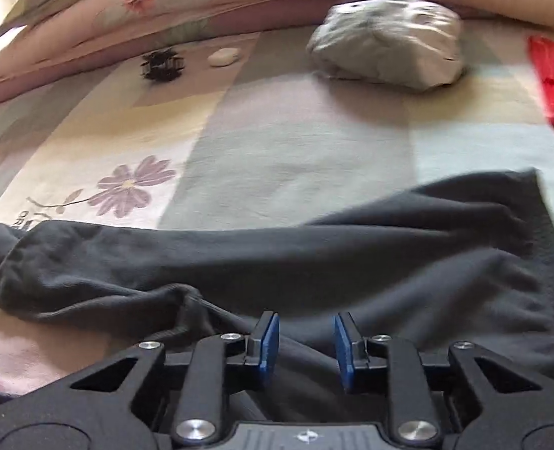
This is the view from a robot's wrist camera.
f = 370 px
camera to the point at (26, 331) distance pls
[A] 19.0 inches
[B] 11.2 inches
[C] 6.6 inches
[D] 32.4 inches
B
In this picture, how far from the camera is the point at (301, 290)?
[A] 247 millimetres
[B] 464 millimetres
A
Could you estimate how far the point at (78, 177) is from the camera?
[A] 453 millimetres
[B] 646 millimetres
A
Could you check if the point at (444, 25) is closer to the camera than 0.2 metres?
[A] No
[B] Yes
A
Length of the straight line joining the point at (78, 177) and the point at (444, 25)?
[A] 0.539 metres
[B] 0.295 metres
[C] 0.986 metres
A
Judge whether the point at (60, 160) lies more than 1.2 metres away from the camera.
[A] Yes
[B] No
B
